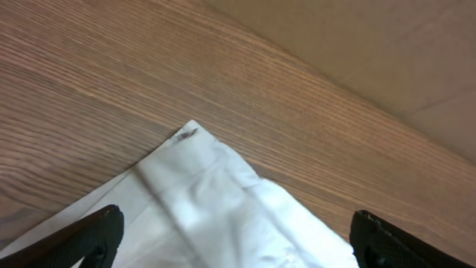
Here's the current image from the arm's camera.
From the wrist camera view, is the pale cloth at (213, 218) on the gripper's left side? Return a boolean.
true
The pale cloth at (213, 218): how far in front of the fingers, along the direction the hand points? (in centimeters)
8 centimeters
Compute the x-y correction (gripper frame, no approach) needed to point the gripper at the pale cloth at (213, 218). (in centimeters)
left: 2 centimeters; down: 8 centimeters
